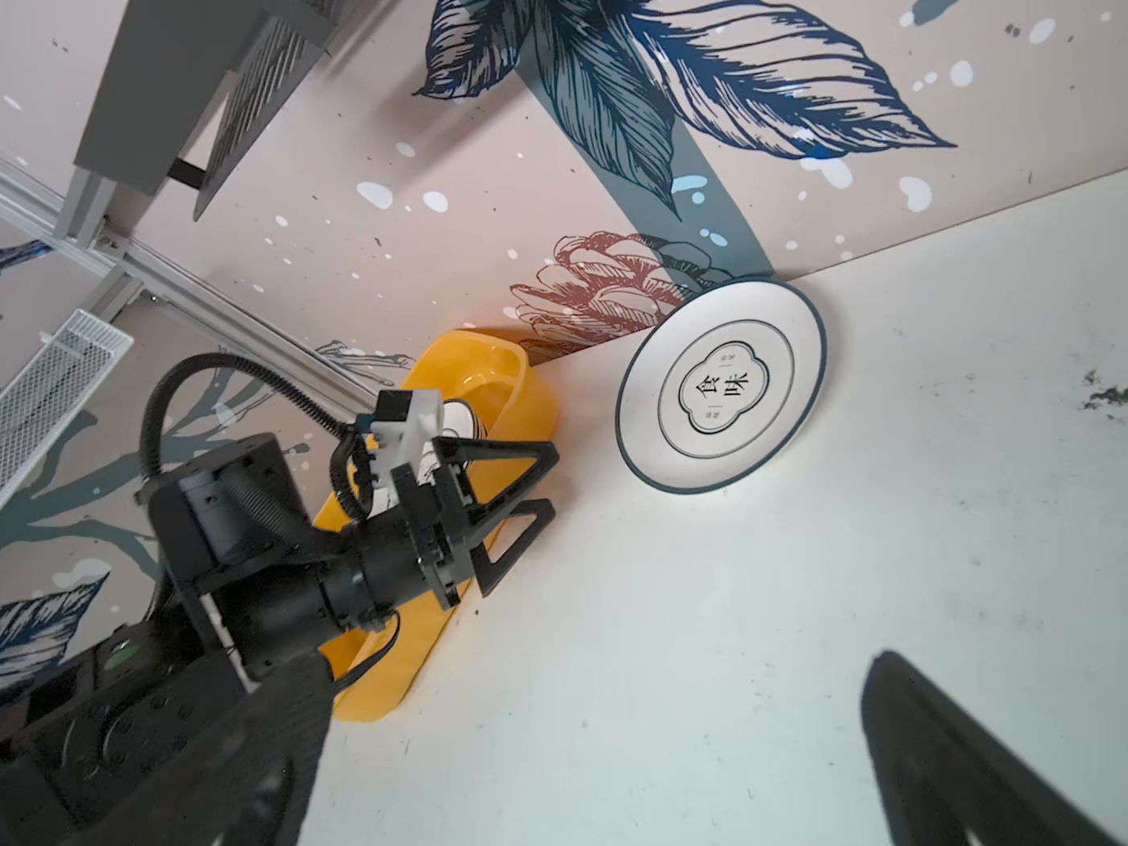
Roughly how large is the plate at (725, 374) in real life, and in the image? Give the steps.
Actual size ≈ 18.2 cm
Edges: (629, 466), (812, 305)
Apparent size = √((812 − 629)² + (466 − 305)²) = 244 px
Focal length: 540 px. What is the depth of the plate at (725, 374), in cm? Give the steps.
Depth = focal length × actual size / apparent size = 540 × 18.2 / 244 = 40.3 cm
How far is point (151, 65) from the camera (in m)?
0.234
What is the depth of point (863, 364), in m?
0.362
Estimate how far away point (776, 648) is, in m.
0.305
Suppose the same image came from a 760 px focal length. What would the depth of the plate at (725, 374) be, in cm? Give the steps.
Depth = focal length × actual size / apparent size = 760 × 18.2 / 244 = 56.7 cm
